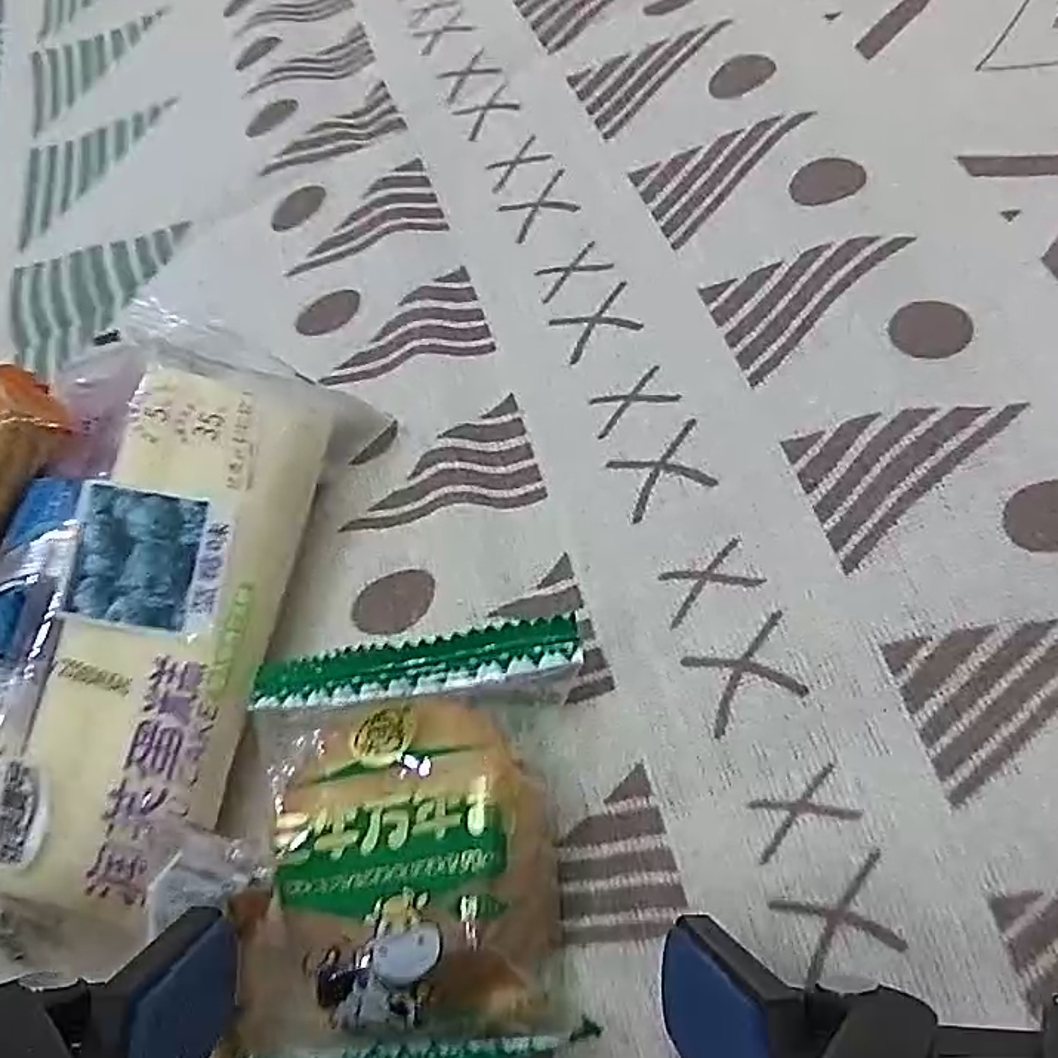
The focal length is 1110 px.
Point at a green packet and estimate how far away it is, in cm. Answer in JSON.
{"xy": [409, 943], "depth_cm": 15.9}
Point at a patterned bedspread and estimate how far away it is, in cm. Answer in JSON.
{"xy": [901, 221], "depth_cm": 19.7}
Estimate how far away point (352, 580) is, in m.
0.222
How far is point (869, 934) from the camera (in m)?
0.153
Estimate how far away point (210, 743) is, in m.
0.196
